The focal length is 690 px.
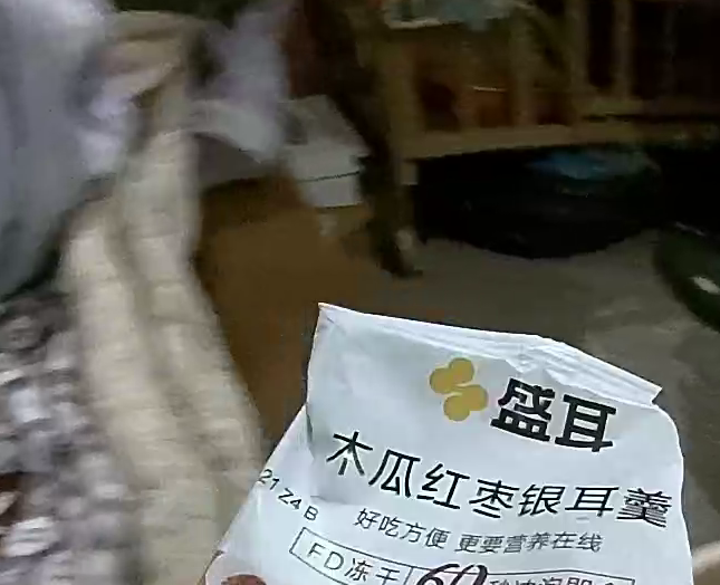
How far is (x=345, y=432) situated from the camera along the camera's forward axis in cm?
12.2

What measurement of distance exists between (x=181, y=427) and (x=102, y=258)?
113 mm

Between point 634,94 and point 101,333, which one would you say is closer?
point 101,333

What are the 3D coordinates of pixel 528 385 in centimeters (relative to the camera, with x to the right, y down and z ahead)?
(3.0, 1.5, 12.0)

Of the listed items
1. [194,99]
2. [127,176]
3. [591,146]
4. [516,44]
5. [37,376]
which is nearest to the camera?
[37,376]

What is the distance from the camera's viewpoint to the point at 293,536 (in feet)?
0.359

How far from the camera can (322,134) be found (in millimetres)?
1174

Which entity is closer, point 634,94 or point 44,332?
point 44,332

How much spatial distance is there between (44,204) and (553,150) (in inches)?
36.30

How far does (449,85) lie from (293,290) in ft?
2.445

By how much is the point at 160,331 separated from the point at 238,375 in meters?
0.042

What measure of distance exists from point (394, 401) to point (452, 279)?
3.294 ft

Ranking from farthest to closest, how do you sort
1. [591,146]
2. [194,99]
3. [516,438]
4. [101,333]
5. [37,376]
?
[591,146], [194,99], [37,376], [101,333], [516,438]

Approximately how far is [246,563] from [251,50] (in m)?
0.405

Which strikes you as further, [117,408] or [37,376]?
[37,376]

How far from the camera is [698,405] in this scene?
873 mm

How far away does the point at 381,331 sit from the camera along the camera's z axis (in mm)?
129

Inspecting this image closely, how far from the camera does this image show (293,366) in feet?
0.998

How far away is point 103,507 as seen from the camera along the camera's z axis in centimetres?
20.8

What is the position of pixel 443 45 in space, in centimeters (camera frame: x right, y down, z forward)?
(12.8, -36.7, 95.8)

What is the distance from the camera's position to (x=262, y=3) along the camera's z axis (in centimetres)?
49.5

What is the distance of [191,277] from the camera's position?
312 mm

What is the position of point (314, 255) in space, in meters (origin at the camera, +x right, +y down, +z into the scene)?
(-0.025, -0.021, 0.382)
